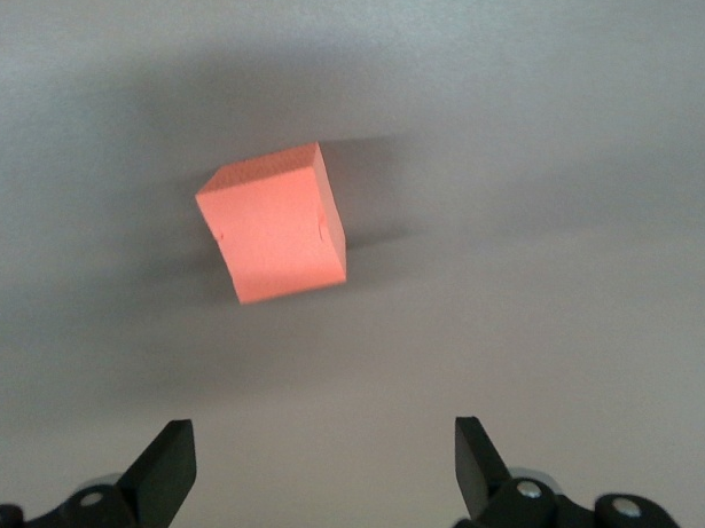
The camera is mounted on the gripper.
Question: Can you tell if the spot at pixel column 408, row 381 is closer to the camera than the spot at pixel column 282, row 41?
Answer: No.

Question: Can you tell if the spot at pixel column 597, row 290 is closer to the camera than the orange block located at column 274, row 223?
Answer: No.

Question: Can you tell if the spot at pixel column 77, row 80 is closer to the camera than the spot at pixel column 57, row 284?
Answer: Yes.

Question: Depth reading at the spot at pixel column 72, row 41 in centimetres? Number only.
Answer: 23.9

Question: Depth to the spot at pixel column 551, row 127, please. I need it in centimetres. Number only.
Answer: 26.2

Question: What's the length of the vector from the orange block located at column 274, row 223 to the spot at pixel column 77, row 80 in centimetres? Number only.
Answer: 14.2

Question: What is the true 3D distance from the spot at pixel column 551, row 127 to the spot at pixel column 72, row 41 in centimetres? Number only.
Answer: 27.4

